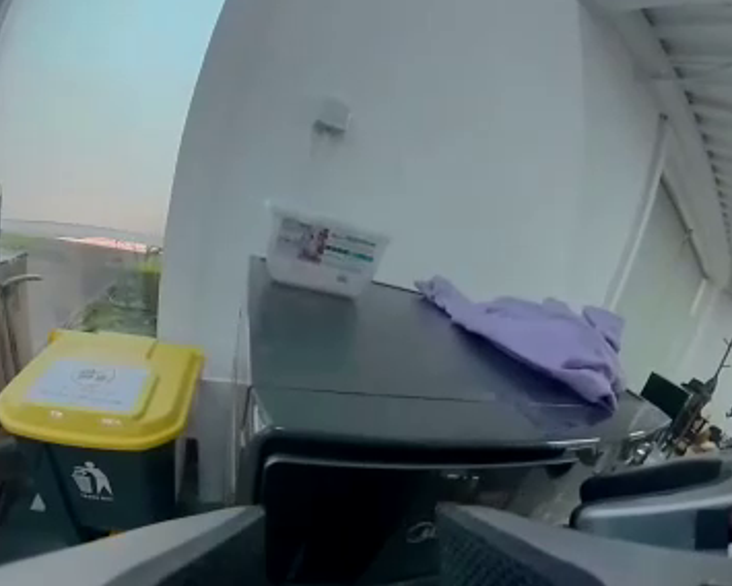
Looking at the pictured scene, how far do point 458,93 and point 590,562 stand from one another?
1194 mm

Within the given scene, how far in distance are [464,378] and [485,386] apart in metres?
0.018

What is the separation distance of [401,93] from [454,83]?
209mm

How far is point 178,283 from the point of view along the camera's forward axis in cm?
76.5

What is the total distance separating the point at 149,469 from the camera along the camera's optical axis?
0.429 m

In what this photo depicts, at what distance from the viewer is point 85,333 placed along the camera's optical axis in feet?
1.929

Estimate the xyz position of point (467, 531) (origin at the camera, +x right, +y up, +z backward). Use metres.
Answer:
(0.029, -0.062, -0.066)

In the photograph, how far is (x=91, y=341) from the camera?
1.863ft

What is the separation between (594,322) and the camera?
341 millimetres

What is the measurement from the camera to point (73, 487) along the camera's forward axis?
392 millimetres

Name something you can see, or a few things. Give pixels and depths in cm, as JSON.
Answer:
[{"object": "white wall", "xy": [467, 81], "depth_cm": 95.8}]

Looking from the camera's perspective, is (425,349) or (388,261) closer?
(425,349)

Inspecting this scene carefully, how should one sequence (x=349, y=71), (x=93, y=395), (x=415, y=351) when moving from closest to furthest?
(x=415, y=351) → (x=93, y=395) → (x=349, y=71)

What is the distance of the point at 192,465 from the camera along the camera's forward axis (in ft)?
2.752

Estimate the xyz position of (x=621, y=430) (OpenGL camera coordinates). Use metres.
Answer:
(0.244, -0.116, -0.228)

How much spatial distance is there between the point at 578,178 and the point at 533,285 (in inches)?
22.00

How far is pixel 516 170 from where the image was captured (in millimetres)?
1145

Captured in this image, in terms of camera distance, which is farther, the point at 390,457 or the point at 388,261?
the point at 388,261
